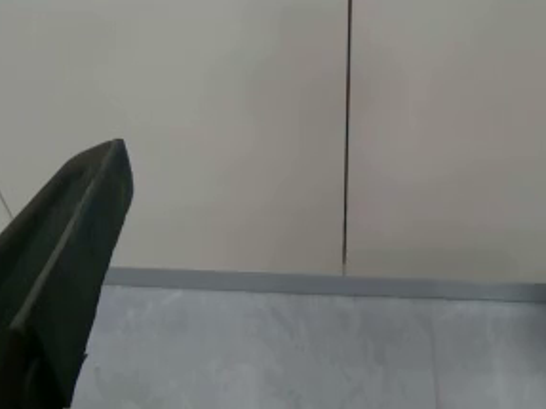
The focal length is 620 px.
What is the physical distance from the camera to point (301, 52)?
1.886ft

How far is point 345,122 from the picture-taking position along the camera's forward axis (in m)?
0.631

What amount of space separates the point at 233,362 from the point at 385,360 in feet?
0.685

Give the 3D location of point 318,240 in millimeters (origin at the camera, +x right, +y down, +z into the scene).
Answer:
(58, 45, 768)

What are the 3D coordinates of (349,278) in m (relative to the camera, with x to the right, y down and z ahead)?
(0.113, 0.108, 0.903)

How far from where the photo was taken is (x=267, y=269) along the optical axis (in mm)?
814

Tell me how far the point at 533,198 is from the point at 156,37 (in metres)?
0.439

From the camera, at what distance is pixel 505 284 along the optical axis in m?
0.861

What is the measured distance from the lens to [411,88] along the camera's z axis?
59.1 centimetres

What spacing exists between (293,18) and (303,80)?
67 millimetres

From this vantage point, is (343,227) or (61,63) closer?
(61,63)

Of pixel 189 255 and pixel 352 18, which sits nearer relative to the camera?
pixel 352 18

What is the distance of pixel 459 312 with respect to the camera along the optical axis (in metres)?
0.884

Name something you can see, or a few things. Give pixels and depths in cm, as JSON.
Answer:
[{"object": "white double cupboard doors", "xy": [187, 46], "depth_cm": 58.4}, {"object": "grey floor tiles", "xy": [341, 389], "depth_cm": 82.1}]

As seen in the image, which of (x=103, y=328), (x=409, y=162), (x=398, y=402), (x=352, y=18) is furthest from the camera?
(x=103, y=328)

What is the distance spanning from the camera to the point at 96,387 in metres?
0.848

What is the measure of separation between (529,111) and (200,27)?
329mm

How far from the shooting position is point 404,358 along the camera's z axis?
844 mm
